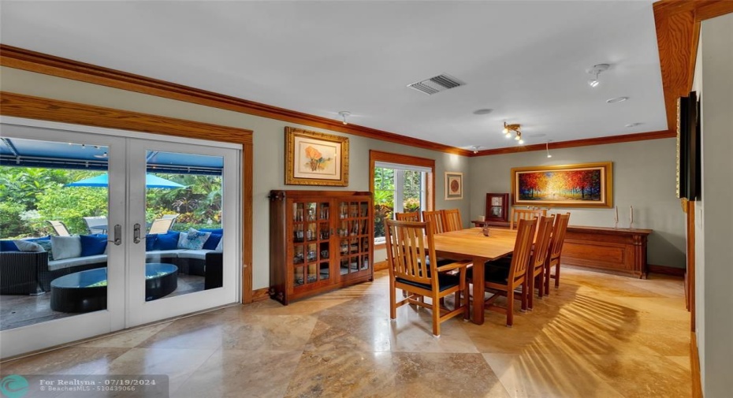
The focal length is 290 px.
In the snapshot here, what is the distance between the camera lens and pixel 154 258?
9.14 ft

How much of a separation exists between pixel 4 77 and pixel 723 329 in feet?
15.2

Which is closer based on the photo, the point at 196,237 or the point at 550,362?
the point at 550,362

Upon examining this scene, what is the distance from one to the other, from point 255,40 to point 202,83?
1106 millimetres

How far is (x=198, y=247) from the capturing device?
3.10m

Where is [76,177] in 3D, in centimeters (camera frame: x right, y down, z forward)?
(-238, -17, 241)

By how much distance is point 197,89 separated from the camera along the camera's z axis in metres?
2.86

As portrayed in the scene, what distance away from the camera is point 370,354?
89.6 inches

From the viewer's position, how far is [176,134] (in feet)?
9.25

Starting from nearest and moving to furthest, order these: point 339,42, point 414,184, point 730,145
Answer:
point 730,145 → point 339,42 → point 414,184

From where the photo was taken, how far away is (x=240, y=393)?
1.84 m

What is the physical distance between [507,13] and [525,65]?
78cm

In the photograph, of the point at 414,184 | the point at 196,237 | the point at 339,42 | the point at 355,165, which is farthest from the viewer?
the point at 414,184

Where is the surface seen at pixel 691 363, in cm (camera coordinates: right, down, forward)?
(232, 118, 210)

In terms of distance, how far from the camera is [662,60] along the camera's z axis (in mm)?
2113

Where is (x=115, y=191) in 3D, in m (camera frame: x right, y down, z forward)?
(-2.18, -0.07, 2.54)

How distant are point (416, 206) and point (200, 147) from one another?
3.93m

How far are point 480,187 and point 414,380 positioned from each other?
5.30m

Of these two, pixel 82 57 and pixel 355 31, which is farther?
pixel 82 57

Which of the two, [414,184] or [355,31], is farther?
[414,184]

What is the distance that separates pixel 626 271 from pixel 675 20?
4.15 meters

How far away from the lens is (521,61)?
7.20 feet

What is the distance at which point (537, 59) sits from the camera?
7.11 ft
